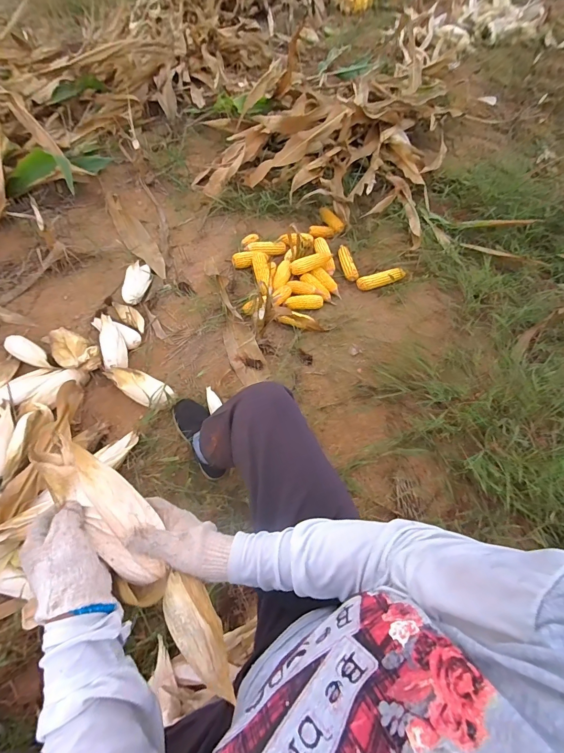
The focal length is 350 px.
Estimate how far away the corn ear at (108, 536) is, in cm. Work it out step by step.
Endpoints: (33, 450), (235, 697)
True size ≈ 37.0 cm
Size in pixels = sqrt((235 - 33)^2 + (697 - 450)^2) = 319 px
Distance from the camera = focal length * true size / size in pixels = 350 * 37.0 / 319 = 40.6 cm
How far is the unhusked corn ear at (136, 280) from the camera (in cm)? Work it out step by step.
Endpoints: (144, 264), (127, 304)
True size ≈ 15.2 cm
Size in pixels = sqrt((144 - 127)^2 + (304 - 264)^2) = 43 px
Distance from the camera = focal length * true size / size in pixels = 350 * 15.2 / 43 = 123.7 cm
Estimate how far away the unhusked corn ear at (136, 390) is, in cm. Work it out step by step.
Endpoints: (106, 369), (169, 402)
True size ≈ 20.0 cm
Size in pixels = sqrt((169 - 106)^2 + (402 - 369)^2) = 71 px
Distance from the camera = focal length * true size / size in pixels = 350 * 20.0 / 71 = 98.6 cm
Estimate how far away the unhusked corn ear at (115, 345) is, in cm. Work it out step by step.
Endpoints: (106, 315), (117, 368)
True size ≈ 16.2 cm
Size in pixels = sqrt((117 - 106)^2 + (368 - 315)^2) = 54 px
Distance from the camera = focal length * true size / size in pixels = 350 * 16.2 / 54 = 105.0 cm
